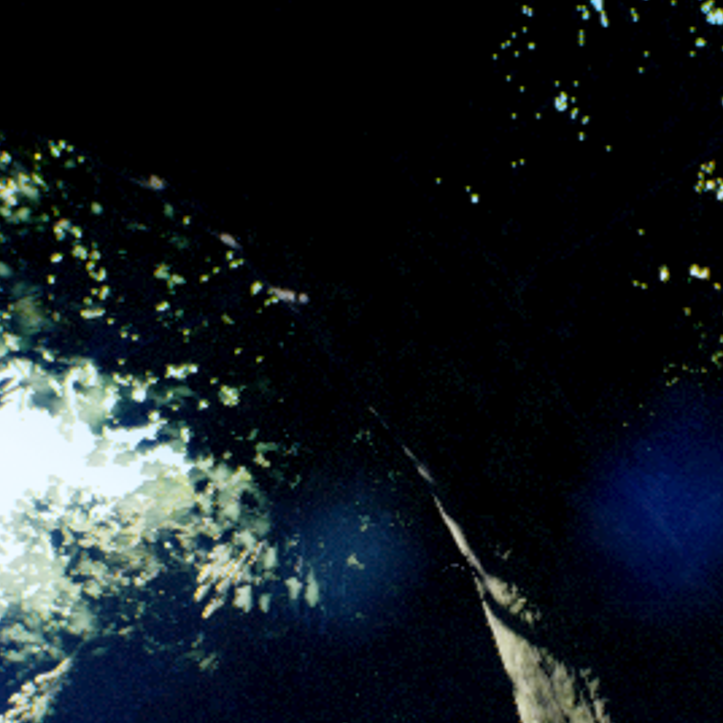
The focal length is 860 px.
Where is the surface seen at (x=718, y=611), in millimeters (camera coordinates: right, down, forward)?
(3316, 2301, 7365)

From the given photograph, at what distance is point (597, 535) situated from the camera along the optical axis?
299 inches

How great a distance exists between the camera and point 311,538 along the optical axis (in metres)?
16.4

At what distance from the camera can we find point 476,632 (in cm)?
2483

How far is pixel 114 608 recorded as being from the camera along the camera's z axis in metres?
28.9

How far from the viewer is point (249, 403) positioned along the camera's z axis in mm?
18085

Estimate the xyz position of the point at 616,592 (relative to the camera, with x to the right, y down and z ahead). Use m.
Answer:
(2.27, 2.05, 7.22)

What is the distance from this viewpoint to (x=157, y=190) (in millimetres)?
12590

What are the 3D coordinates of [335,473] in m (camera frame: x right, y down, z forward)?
(-0.46, 2.33, 17.46)

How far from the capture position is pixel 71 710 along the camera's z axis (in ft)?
85.2

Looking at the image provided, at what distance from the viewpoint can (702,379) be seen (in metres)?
20.1

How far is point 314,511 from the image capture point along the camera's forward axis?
17644mm
